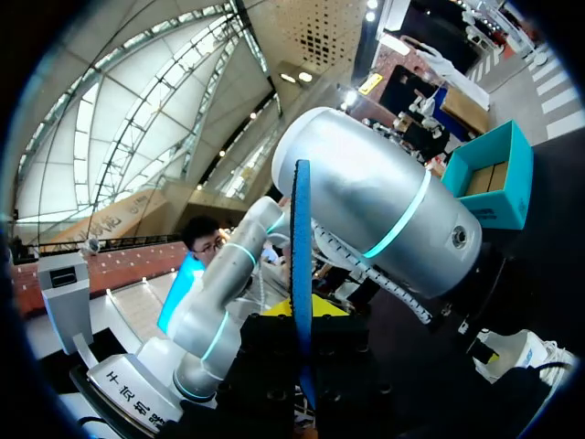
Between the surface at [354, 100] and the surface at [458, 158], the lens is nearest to the surface at [458, 158].
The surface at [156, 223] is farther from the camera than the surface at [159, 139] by 0.6 metres.
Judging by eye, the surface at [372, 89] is 4.6 metres from the camera.
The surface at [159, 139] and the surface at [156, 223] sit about 2.2 metres from each other.
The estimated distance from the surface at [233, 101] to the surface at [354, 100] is 3.8 metres.
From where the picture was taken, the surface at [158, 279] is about 2.5 metres away.
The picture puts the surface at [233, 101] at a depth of 4.6 metres.
